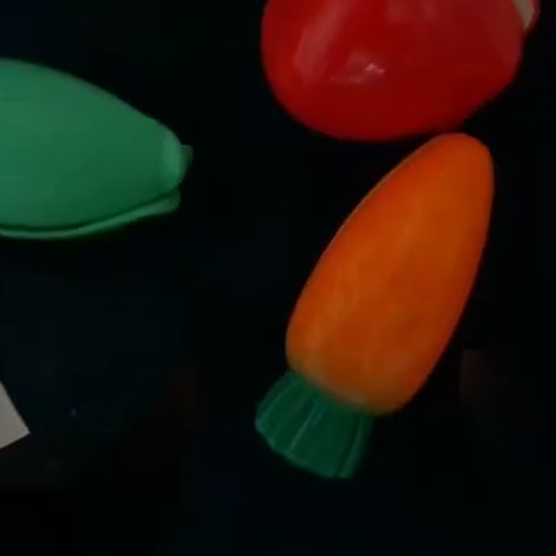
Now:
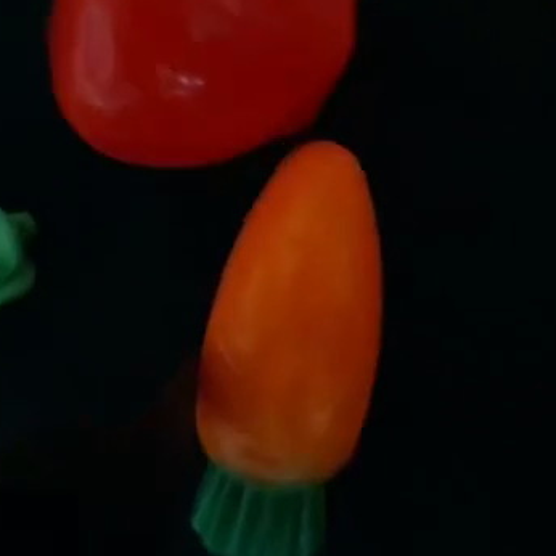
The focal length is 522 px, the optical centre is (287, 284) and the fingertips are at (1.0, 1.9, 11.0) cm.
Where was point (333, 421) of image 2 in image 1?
[409, 363]
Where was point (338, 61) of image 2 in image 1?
[500, 81]
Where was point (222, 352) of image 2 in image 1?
[328, 287]
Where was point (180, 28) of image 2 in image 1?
[384, 23]
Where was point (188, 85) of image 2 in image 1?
[372, 72]
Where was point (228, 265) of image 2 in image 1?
[350, 218]
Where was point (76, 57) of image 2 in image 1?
[304, 32]
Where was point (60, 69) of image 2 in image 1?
[277, 34]
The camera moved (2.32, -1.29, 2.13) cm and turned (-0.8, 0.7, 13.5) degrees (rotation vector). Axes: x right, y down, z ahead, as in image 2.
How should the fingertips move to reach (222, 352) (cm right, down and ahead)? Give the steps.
Match in image 1: (328, 287)
Lens distortion: small
Without the rotation = (328, 287) rotated by (0.8, -0.7, -13.5) degrees = (320, 271)
Parallax in x = 320 - 222 = 98 px
Pixels from centre = 320 - 287 = 33 px
Depth = (focal length * move right - pixels from centre * move ahead) / parallax = (522 * 2.32 - 33 * 2.13) / 98 = (1211.04 - 70.29) / 98 = 1140.75 / 98 = 11.6 cm
Right of the camera = (x - centre x) * depth / focal length = (222 - 287) * 11.6 / 522 = -1.4 cm
Down from the camera = (y - centre y) * depth / focal length = (352 - 284) * 11.6 / 522 = 1.5 cm
From the fingertips = (right, down, depth) - fingertips = (-1.4, 1.5, 11.6) - (1.0, 1.9, 11.0) = (-2.4, -0.4, 0.6) cm
Would the fingertips close on that exact spot? maybe
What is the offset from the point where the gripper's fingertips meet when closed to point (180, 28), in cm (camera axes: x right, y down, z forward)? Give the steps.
Match in image 1: (384, 23)
Lens distortion: small
Without the rotation = (384, 23) rotated by (0.8, -0.7, -13.5) degrees = (313, -1)
Parallax in x = 313 - 180 = 133 px
Pixels from centre = 313 - 287 = 26 px
Depth = (focal length * move right - pixels from centre * move ahead) / parallax = (522 * 2.32 - 26 * 2.13) / 133 = (1211.04 - 55.38) / 133 = 1155.66 / 133 = 8.7 cm
Right of the camera = (x - centre x) * depth / focal length = (180 - 287) * 8.7 / 522 = -1.8 cm
Down from the camera = (y - centre y) * depth / focal length = (28 - 284) * 8.7 / 522 = -4.3 cm
From the fingertips = (right, down, depth) - fingertips = (-1.8, -4.3, 8.7) - (1.0, 1.9, 11.0) = (-2.8, -6.2, -2.3) cm
Would the fingertips close on that exact spot? no
